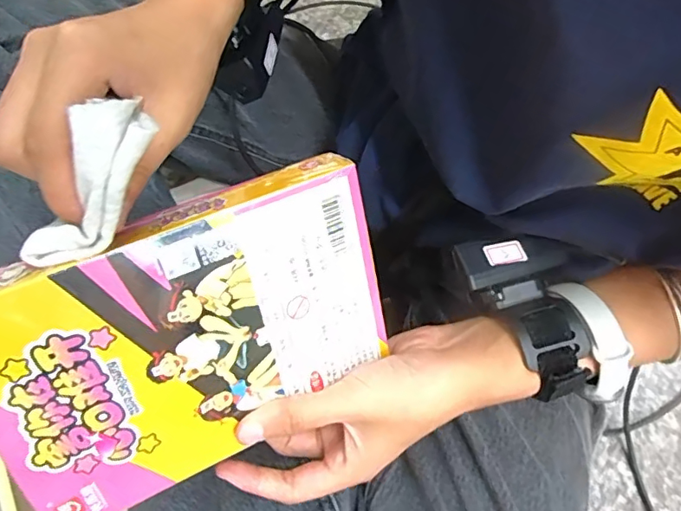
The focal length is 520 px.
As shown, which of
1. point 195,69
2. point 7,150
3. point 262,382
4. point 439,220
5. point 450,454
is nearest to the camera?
point 7,150

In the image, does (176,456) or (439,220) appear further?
(439,220)

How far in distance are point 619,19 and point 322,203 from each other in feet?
0.450

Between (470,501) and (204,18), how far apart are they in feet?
0.994

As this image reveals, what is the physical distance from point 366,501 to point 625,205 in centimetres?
22.8

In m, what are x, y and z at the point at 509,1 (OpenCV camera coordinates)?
(0.069, -0.104, 0.210)

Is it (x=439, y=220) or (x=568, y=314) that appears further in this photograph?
(x=439, y=220)

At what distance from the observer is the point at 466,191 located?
317 mm

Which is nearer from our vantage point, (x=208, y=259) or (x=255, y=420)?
(x=208, y=259)

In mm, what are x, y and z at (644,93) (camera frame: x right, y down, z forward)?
(112, -60, 194)

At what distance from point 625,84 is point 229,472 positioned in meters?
0.267

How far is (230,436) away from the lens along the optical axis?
10.66 inches

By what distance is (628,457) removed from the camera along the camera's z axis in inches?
19.77

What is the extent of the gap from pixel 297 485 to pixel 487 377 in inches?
4.72

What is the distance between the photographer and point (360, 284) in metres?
0.273

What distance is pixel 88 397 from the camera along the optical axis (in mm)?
226

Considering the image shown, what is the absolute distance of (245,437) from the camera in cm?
27.0

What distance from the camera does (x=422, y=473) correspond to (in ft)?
1.074

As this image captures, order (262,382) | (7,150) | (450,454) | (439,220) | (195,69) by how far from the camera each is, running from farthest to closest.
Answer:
(439,220)
(450,454)
(262,382)
(195,69)
(7,150)

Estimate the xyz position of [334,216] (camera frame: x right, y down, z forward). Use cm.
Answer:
(-0.3, -1.9, 25.1)

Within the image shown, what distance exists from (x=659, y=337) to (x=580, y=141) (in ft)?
0.419

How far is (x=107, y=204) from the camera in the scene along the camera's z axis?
0.196 metres

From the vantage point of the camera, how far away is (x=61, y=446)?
22.9 cm
